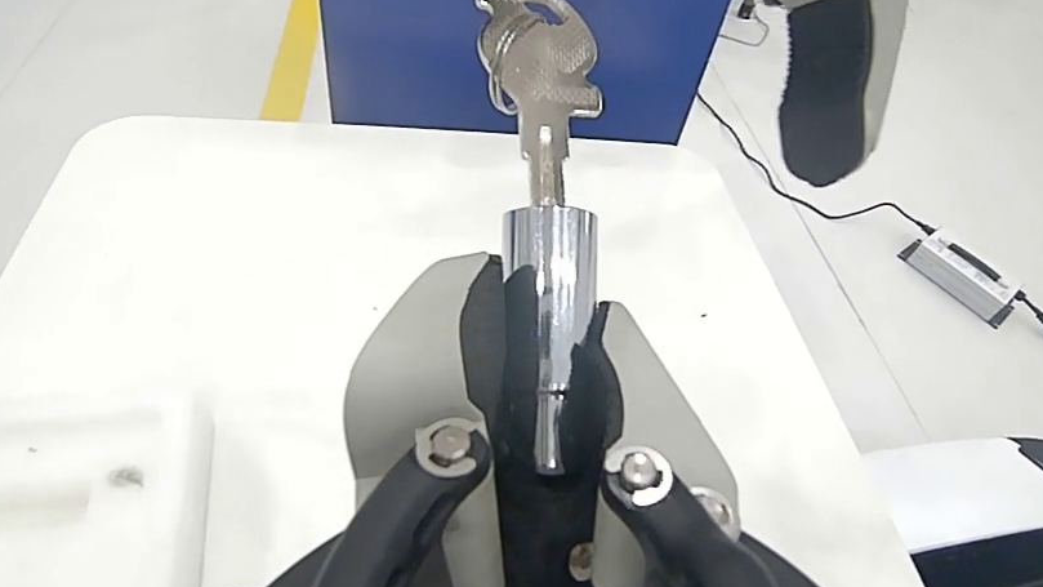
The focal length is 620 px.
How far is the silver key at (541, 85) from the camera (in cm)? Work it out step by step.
True span ≈ 2.1 cm
Edge pixels: (492, 98), (587, 74)
Span in the image = √((587 − 492)² + (98 − 74)²) = 98 px
Distance from the camera = focal length × true span / span in the image = 620 × 2.1 / 98 = 13.3 cm
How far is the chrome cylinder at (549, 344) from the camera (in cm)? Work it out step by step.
True span ≈ 4.9 cm
Edge pixels: (549, 204), (549, 472)
Span in the image = 472 − 204 = 268 px
Distance from the camera = focal length × true span / span in the image = 620 × 4.9 / 268 = 11.3 cm
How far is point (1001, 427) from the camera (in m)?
1.327
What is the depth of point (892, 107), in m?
2.179
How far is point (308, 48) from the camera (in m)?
1.747
